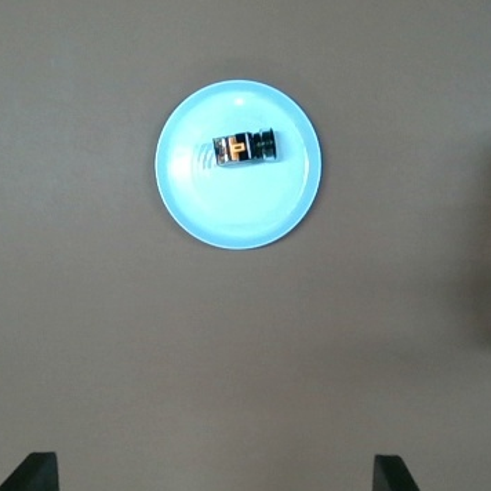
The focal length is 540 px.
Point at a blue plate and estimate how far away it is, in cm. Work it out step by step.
Position in the image: (243, 206)
Edge pixels: (238, 80), (238, 248)
Span in pixels = 248 - 80 = 168 px
True span ≈ 18.5 cm
Distance = focal length · true span / span in pixels = 540 · 18.5 / 168 = 59.5 cm
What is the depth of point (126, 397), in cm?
65.3
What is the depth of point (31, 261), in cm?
63.4
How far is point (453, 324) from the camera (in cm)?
62.7
